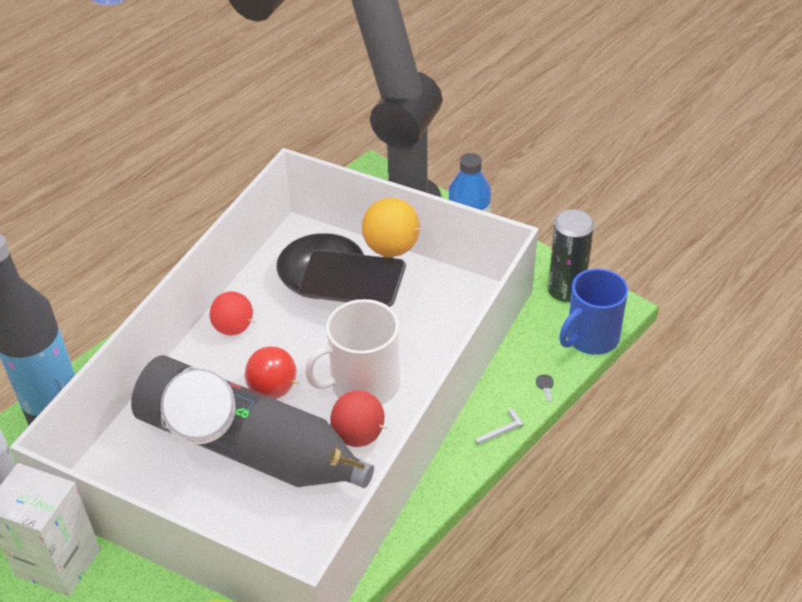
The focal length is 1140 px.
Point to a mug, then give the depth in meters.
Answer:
[592, 320], 1.486 meters

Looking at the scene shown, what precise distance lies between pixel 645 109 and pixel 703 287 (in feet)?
2.142

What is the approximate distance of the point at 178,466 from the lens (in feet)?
4.640

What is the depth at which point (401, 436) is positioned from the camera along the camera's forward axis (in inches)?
56.69

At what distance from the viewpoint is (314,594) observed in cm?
117.6

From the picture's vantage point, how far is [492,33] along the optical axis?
10.592 ft

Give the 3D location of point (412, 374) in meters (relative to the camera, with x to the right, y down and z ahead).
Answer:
(0.015, 0.098, 1.510)

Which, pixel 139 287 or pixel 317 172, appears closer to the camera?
pixel 317 172

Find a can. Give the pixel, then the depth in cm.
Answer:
(198, 405), 132.6 cm

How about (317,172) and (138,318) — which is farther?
(317,172)

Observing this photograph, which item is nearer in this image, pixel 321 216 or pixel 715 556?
pixel 321 216

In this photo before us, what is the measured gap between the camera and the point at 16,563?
128.5cm

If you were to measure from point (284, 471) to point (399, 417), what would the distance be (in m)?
0.188

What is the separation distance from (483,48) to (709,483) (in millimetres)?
1508

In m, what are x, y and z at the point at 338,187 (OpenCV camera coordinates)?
(-0.090, -0.164, 1.655)

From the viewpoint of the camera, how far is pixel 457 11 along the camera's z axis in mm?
3311

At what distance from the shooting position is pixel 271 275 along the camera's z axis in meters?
1.646

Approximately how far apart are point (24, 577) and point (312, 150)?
1731 mm

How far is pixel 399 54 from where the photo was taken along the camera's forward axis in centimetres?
152.2
